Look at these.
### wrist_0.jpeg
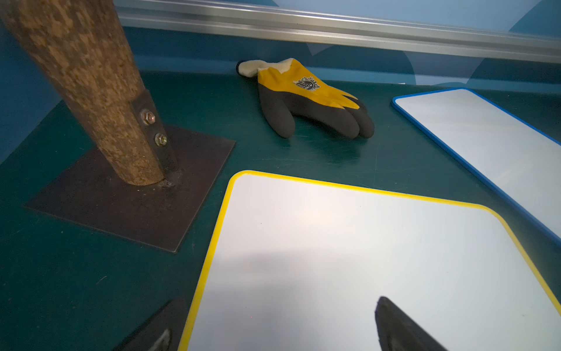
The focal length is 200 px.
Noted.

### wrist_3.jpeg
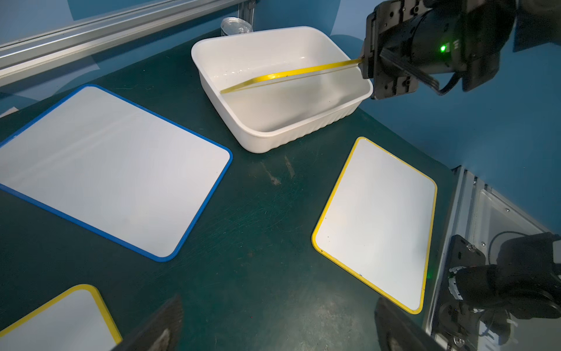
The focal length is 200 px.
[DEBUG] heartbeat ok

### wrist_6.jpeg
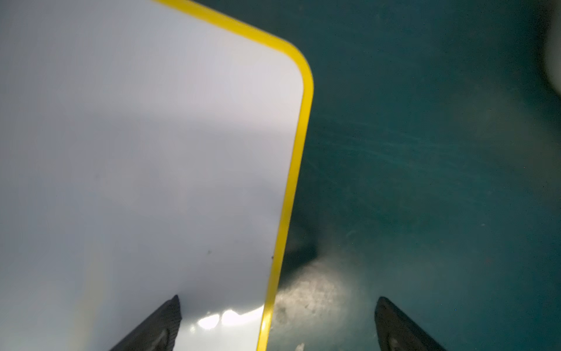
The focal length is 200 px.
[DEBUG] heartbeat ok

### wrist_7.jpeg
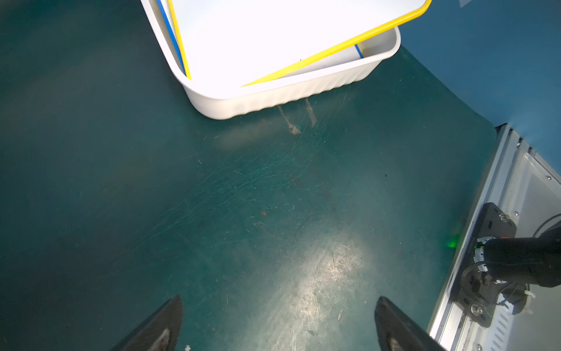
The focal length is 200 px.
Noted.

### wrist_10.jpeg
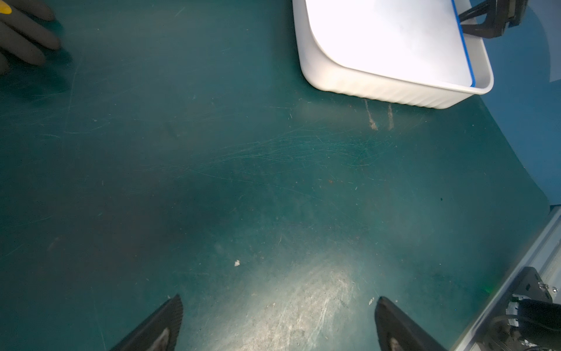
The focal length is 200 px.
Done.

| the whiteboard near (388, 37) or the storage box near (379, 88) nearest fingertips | The storage box. |
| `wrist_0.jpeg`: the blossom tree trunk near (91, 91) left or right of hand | Left. |
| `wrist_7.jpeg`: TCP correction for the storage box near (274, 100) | Left 5 mm / up 65 mm. |
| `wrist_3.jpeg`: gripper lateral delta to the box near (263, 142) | Left 22 mm. |
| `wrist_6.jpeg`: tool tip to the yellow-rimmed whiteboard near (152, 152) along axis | 26 mm. |
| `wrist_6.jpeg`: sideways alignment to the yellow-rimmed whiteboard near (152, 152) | Left 59 mm. |
